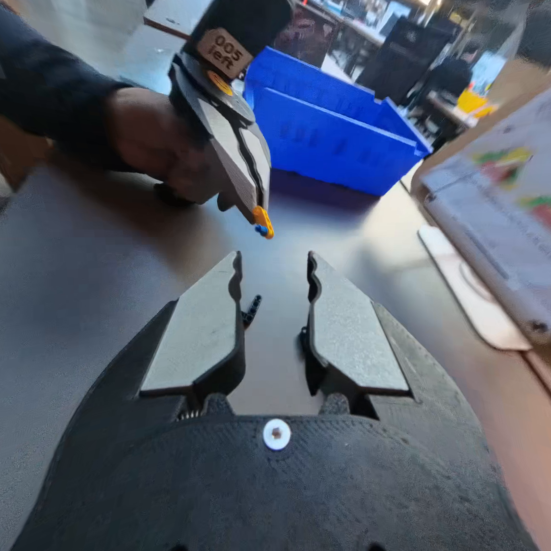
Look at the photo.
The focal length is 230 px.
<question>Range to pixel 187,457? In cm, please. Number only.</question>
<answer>4.6</answer>
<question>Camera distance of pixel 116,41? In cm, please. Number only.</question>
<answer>235.6</answer>
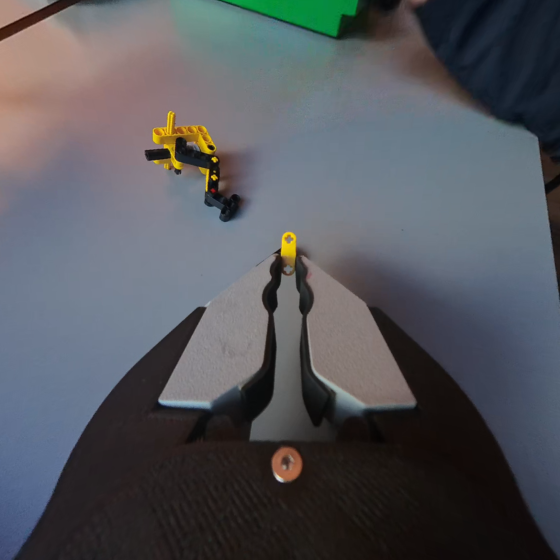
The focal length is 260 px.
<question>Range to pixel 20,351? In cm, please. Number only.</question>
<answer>15.5</answer>
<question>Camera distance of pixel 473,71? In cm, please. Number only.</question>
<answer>26.2</answer>
